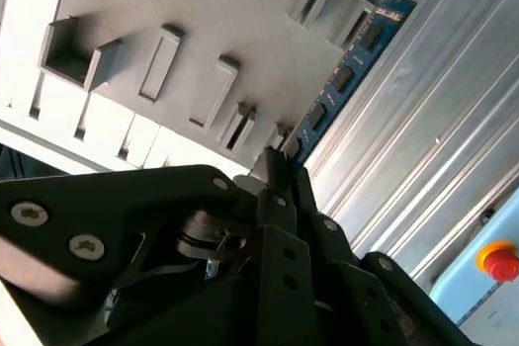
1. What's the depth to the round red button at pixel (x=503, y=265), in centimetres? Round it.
34
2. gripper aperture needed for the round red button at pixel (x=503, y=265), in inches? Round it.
1
